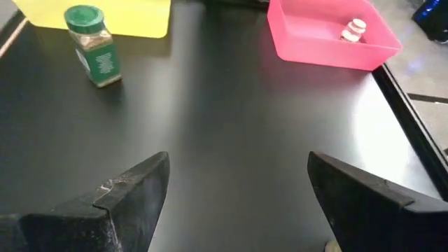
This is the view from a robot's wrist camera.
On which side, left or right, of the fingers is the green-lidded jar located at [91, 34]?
For the green-lidded jar located at [91, 34], it's left.
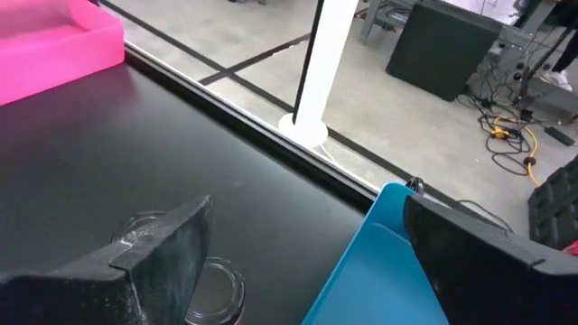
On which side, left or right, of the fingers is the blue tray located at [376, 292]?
For the blue tray located at [376, 292], it's right.
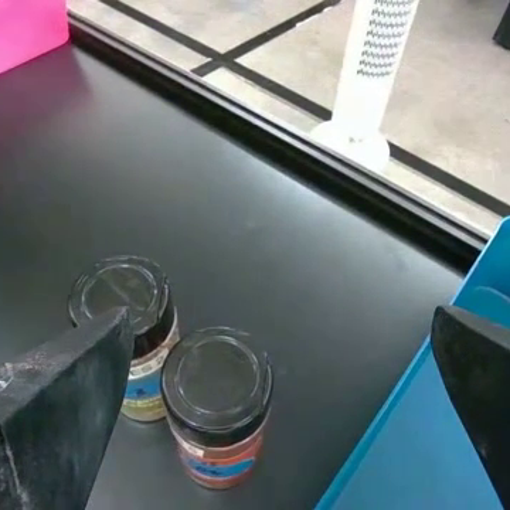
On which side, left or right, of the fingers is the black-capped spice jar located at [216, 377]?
For the black-capped spice jar located at [216, 377], it's left.
